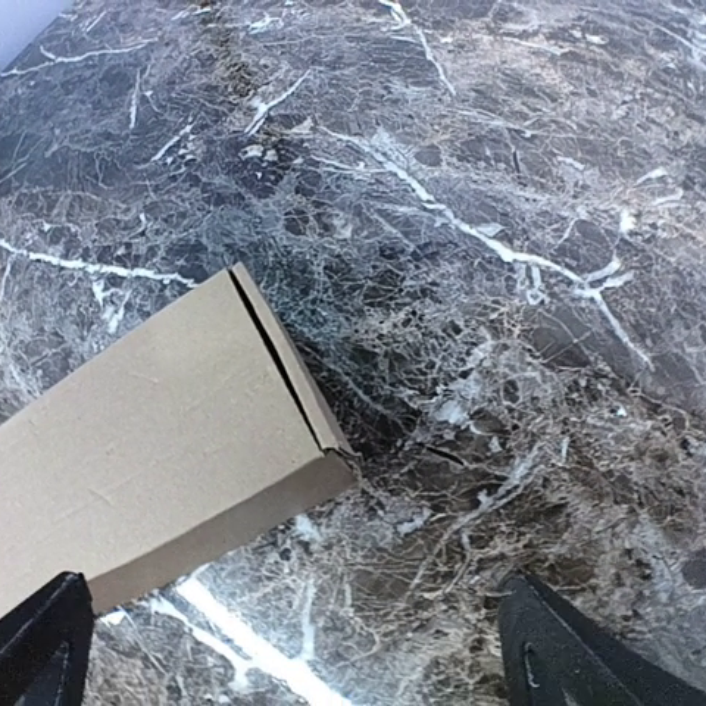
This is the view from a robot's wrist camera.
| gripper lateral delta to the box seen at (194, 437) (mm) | left by 39 |
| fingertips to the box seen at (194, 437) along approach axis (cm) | 9.0 |
